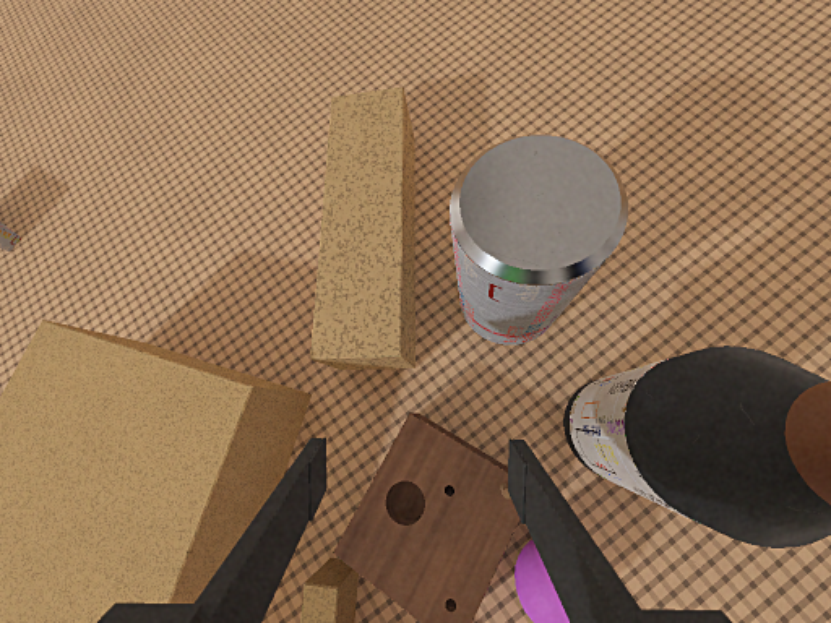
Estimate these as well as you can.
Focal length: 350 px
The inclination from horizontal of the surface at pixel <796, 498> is 62 degrees.
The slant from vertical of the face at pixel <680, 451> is 28 degrees.
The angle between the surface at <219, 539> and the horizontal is 90 degrees.
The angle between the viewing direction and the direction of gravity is 19 degrees.
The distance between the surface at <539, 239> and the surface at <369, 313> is 110 millimeters.
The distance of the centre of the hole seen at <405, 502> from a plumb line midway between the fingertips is 31 millimeters.
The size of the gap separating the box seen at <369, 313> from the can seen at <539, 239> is 33 millimeters.
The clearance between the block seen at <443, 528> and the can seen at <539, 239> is 65 millimeters.
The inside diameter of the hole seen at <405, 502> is 22 millimeters.
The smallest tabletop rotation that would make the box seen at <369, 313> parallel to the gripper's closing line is 89 degrees.
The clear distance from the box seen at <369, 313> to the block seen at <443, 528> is 30 millimeters.
